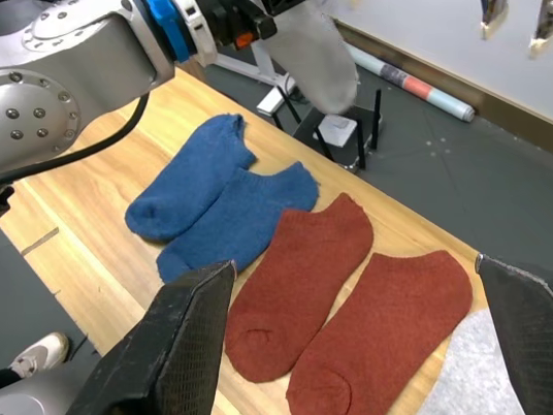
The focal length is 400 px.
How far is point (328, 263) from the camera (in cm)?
38.6
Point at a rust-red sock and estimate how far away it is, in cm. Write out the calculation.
Position in the image: (405, 304)
Edges: (337, 313), (413, 375)
Size in the image = sqrt((413 - 337)**2 + (375 - 313)**2) = 98 px
Real size ~ 8.2 cm
Distance = focal length * real size / size in the image = 400 * 8.2 / 98 = 33.5 cm
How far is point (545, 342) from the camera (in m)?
0.074
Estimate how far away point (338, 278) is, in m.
0.378
